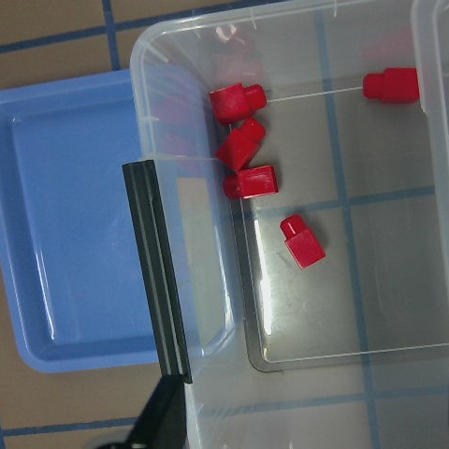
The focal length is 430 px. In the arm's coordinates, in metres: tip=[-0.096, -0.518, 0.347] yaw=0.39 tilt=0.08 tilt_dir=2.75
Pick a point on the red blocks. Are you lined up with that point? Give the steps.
Red blocks: at (302, 239)
Spot straight below the gripper: (311, 261)
Error right in the picture ≈ -0.008 m
Error up in the picture ≈ 0.024 m
Picture right, in the arm's axes = (cos(yaw), sin(yaw)) = (cos(0.39), sin(0.39)) = (0.925, 0.380)
Picture up, in the arm's axes = (-sin(yaw), cos(yaw)) = (-0.380, 0.925)
Move = error right * picture right + error up * picture up = -0.008 * (0.925, 0.380) + 0.024 * (-0.380, 0.925) = (-0.017, 0.019) m
New position = tip + move = (-0.096, -0.518) + (-0.017, 0.019) = (-0.113, -0.499) m
Length of the move = sqrt((-0.017)^2 + 0.019^2) = 0.025 m
Lined up (within 0.02 m)? 0.025 >= 0.02, so no
